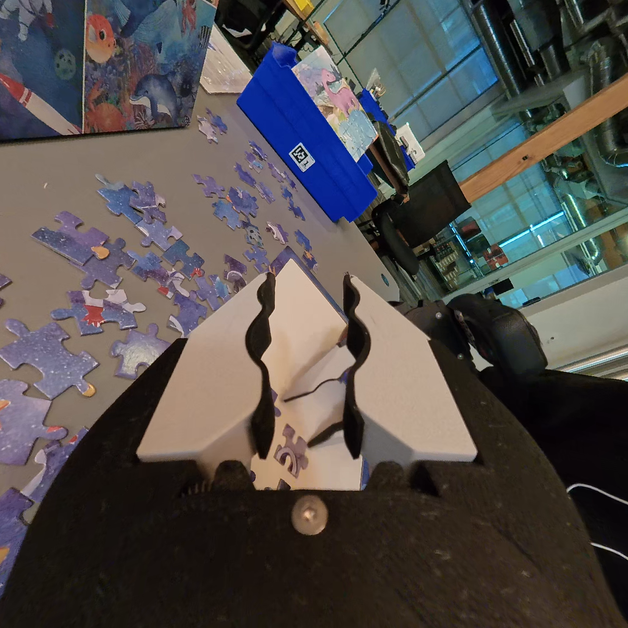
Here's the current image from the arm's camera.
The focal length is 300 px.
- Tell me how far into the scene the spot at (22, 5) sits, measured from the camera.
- Around 5.9 in.
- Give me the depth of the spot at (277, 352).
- Approximately 11.3 in.
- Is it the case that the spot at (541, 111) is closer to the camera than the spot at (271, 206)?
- Nope.
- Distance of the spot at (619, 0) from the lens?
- The depth is 97.7 in.
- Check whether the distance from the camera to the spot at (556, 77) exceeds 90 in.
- Yep.
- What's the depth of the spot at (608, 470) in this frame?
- Close to 10.7 in.
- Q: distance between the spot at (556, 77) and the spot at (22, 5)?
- Best guess: 215.1 in.
